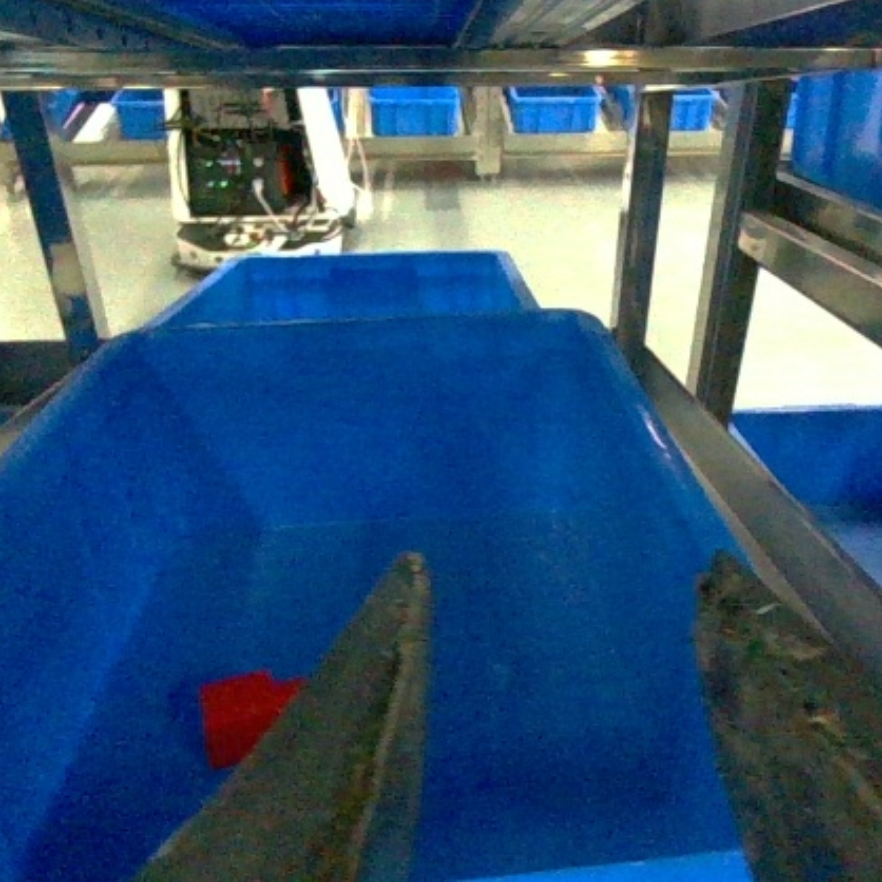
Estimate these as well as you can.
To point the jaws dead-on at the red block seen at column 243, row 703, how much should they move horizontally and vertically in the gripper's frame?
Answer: 140 mm left; 296 mm down
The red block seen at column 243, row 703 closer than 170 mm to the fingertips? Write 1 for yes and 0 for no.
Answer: 0
